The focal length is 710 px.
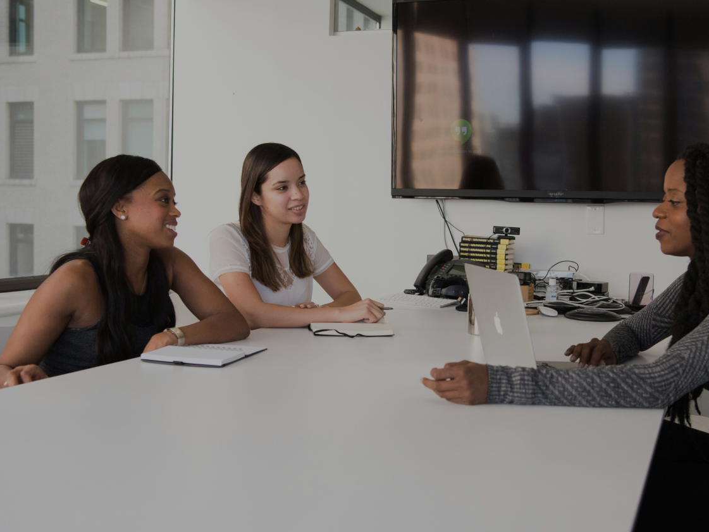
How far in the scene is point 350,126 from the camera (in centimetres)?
385

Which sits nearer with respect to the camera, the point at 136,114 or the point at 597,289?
the point at 597,289

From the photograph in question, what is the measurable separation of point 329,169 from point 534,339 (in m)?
2.16

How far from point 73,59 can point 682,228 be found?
10.9ft

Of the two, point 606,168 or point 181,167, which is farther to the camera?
point 181,167

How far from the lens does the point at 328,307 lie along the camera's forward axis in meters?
2.25

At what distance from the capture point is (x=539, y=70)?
3436 mm

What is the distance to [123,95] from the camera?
4.11 metres

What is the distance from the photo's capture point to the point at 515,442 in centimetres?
103

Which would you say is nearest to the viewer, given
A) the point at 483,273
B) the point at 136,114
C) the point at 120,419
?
the point at 120,419

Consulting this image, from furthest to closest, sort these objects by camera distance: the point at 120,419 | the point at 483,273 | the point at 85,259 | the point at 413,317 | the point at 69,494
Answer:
the point at 413,317 > the point at 85,259 > the point at 483,273 > the point at 120,419 > the point at 69,494

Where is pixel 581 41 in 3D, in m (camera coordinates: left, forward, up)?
(-1.09, 3.36, 1.07)

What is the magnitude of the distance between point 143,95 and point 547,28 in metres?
2.31

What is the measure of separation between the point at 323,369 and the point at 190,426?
1.52ft

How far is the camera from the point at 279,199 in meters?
2.48

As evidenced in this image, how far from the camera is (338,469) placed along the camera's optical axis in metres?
0.91

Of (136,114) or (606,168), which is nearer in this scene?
(606,168)

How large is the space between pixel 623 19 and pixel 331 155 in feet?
5.27

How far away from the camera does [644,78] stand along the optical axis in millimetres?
3264

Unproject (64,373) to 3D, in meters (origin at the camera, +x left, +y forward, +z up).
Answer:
(0.74, 1.86, -0.28)

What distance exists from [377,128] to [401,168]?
0.91 feet

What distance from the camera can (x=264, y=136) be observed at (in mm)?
4041

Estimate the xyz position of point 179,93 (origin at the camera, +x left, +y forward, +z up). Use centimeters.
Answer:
(102, 422, 100)
